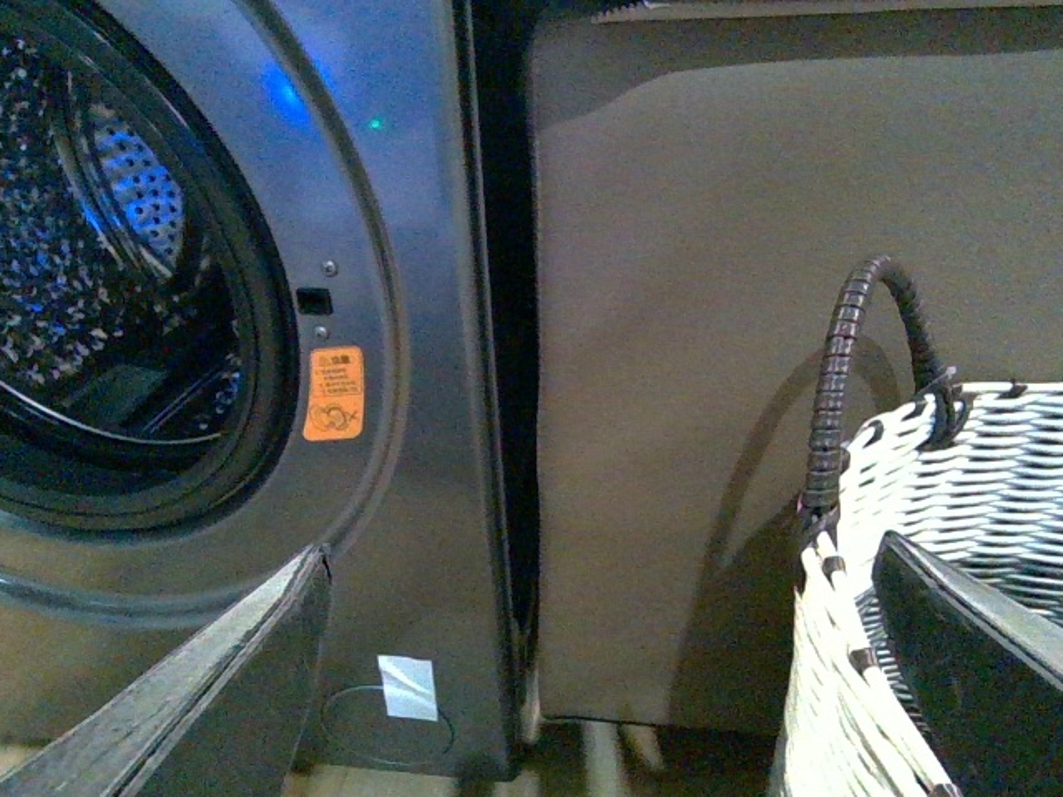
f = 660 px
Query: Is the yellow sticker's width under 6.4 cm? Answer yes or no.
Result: Yes
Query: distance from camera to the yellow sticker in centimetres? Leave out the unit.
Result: 38.4
